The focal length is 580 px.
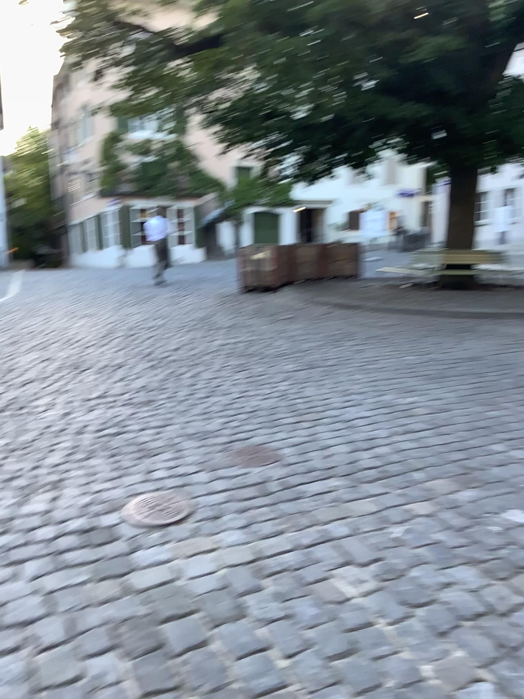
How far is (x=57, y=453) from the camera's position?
11.3 ft

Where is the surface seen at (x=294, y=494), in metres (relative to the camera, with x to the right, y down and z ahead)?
(0.17, 0.75, 2.86)

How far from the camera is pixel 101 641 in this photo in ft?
5.99

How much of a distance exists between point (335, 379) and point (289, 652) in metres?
3.26

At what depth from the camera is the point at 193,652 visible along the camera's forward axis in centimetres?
178

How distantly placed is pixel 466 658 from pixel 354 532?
77cm

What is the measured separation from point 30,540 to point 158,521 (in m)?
0.54

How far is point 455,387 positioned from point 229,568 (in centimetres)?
300

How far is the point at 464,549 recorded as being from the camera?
234 centimetres

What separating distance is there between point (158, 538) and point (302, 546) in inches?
24.1

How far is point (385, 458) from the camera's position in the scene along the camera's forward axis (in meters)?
3.27

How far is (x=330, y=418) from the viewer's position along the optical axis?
3.99 m

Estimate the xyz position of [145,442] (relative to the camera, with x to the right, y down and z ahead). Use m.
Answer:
(-0.72, 0.62, 3.61)

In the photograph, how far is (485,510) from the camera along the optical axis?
8.67 feet

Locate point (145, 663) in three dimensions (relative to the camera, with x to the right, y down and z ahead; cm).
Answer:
(-35, 96, 173)

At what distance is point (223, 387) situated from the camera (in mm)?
4805

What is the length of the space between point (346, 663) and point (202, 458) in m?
1.73

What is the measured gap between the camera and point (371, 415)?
13.2 feet
